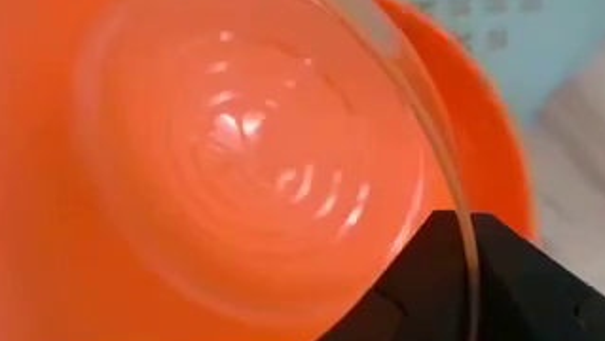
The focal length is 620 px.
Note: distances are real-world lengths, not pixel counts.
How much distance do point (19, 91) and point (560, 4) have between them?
14.5 cm

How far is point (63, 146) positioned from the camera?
15.5 cm

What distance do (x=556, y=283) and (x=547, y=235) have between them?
9.89 inches

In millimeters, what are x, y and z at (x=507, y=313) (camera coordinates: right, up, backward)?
(25, -18, -74)

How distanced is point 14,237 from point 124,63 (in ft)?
0.154

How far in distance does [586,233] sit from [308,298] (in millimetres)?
208

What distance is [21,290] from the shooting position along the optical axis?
152 millimetres

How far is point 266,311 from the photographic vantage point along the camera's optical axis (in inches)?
6.03

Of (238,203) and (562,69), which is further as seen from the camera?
(562,69)

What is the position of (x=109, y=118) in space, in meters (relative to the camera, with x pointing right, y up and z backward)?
(-0.044, 0.012, -0.152)

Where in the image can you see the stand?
(495, 156)

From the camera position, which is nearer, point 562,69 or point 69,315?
point 69,315

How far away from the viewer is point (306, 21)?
12.9cm

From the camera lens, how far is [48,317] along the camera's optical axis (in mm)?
152

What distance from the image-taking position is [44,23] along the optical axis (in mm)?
139

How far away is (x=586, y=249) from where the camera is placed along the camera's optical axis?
29.9cm

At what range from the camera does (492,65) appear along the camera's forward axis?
180 millimetres

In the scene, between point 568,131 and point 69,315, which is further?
point 568,131
